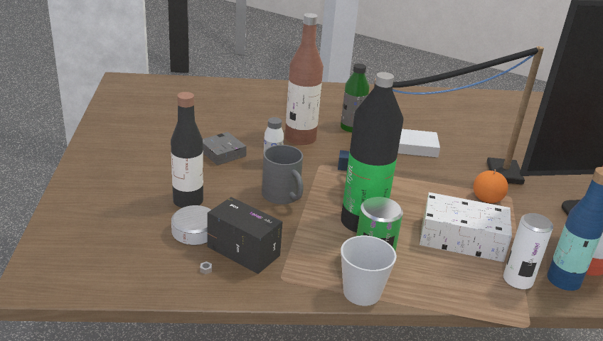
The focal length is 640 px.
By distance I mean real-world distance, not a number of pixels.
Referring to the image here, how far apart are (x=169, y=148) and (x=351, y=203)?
0.474 metres

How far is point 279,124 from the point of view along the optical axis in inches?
54.11

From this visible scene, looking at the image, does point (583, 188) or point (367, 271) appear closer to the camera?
point (367, 271)

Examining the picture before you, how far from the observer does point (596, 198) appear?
1.055m

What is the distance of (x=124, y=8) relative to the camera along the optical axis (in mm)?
2166

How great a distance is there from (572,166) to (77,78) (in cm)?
172.5

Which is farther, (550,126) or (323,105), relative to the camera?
(323,105)

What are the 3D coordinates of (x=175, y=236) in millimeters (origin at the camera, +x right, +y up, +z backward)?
(-228, -120, -1170)

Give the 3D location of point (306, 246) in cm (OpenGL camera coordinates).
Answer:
(0.9, -14.0, -119.2)

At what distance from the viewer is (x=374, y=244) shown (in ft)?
3.573

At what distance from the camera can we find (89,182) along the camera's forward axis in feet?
4.324

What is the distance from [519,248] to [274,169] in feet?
1.561

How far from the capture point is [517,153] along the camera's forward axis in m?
1.555

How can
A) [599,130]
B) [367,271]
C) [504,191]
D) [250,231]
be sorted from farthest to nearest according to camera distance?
[504,191] → [599,130] → [250,231] → [367,271]

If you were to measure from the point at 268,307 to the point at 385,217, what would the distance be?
0.819ft

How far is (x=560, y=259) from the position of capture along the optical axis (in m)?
1.125

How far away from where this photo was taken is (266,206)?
1.291 metres
